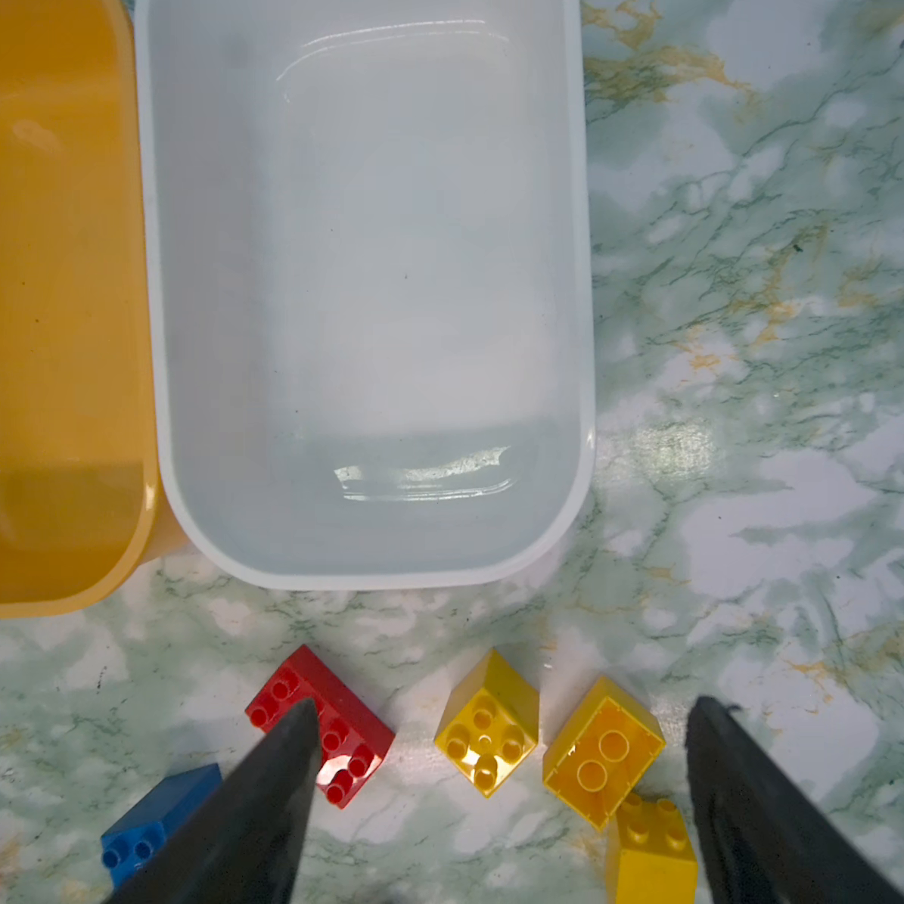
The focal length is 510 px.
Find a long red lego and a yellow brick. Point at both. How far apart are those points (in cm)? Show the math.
Long red lego: at (357, 738), depth ≈ 23.4 cm
Yellow brick: at (609, 741), depth ≈ 8.2 cm
Difference across the image ≈ 11.9 cm
Depth difference = 23.4 − 8.2 = 15.2 cm
Straight-line distance = √(difference across the image² + depth difference²) = √(11.9² + 15.2²) = 19.3 cm
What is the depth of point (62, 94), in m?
0.253
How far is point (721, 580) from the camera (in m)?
0.237
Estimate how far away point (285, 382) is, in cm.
24.6
